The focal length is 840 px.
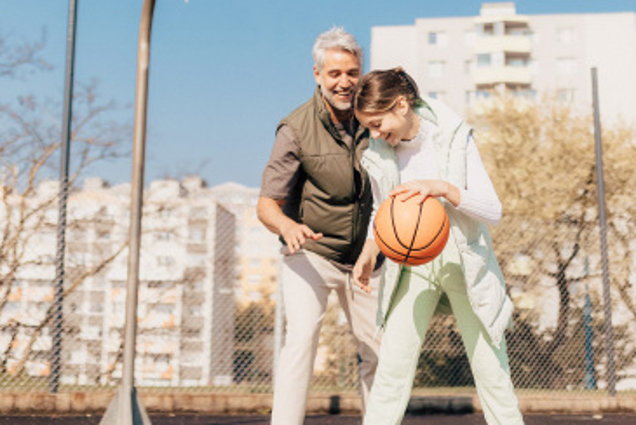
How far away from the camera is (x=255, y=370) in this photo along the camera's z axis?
855 cm

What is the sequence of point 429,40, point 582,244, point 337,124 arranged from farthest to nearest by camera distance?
point 429,40 → point 582,244 → point 337,124

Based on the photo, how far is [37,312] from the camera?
25.6ft

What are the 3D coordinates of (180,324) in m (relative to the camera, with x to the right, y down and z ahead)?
(-1.46, 1.19, 8.94)

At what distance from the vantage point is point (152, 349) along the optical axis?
351 inches

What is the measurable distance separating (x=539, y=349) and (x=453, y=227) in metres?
7.55

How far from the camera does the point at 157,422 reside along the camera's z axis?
7.43m

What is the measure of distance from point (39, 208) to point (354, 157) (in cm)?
502

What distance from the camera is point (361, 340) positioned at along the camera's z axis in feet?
12.6

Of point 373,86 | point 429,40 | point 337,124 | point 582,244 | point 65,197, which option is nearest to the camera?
point 373,86

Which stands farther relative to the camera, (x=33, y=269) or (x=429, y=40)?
(x=429, y=40)

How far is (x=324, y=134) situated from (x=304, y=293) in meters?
0.67

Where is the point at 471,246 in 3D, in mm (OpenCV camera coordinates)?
(554, 122, 3073)

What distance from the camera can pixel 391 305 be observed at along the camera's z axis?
3.19 m

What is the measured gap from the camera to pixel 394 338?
3141mm

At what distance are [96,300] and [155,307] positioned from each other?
78cm

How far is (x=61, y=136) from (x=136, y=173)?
181 centimetres

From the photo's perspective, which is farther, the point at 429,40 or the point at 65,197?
the point at 429,40

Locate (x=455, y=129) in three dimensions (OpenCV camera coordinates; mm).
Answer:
(505, -304, 3111)

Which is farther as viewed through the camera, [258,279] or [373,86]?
[258,279]

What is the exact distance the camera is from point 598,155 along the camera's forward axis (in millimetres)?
9533

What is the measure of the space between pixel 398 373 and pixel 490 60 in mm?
62841

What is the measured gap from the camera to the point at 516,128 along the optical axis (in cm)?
2316
